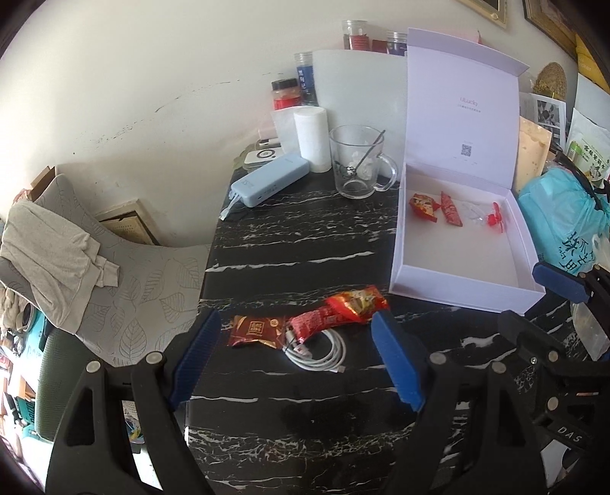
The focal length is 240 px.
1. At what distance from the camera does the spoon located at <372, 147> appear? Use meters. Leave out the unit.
0.309
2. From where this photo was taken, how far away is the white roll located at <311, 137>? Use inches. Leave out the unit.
16.1
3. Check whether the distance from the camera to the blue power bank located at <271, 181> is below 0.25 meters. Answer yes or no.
No.
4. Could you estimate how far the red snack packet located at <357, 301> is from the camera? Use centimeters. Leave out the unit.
24.2
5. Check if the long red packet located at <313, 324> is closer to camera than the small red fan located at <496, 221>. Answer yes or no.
Yes.
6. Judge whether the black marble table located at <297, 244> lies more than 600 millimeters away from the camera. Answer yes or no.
No.
